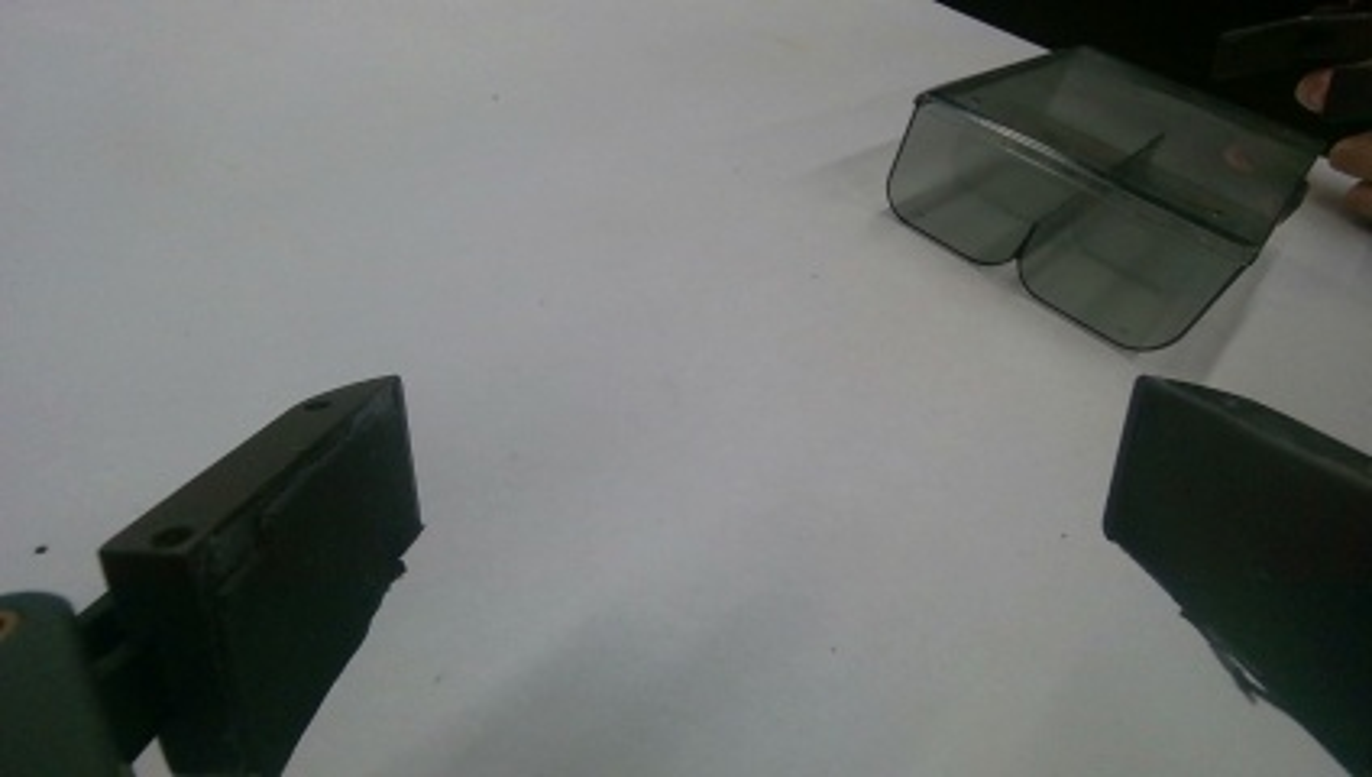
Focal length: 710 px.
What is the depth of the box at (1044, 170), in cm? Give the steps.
True size ≈ 12.0 cm
Endpoints: (913, 115), (1253, 259)
Size in pixels = √((1253 - 913)² + (259 - 115)²) = 369 px
Distance from the camera = focal length · true size / size in pixels = 710 · 12.0 / 369 = 23.1 cm
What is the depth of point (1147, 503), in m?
0.087
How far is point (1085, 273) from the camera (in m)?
0.249
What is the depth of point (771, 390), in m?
0.199
